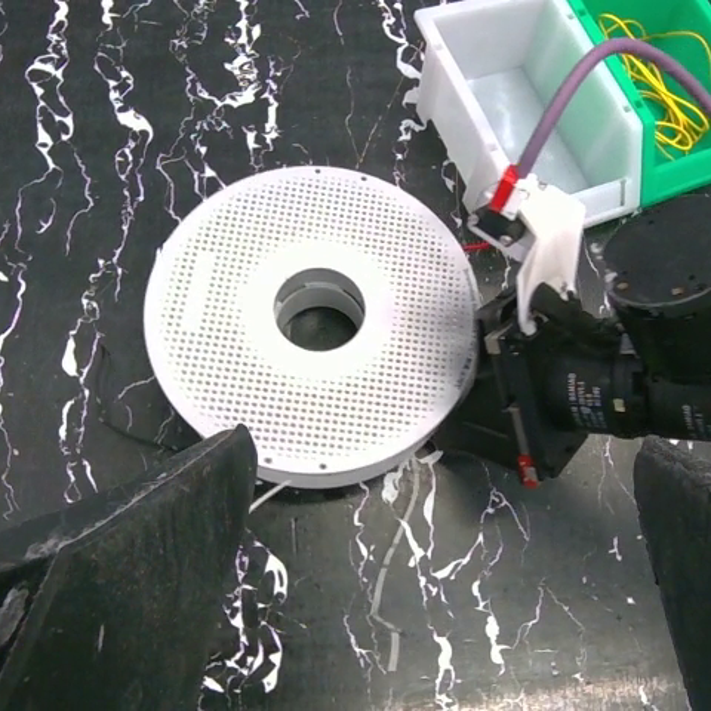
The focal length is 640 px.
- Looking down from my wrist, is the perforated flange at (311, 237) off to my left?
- yes
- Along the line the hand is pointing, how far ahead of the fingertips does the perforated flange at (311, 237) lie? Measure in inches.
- Still 9.1 inches.
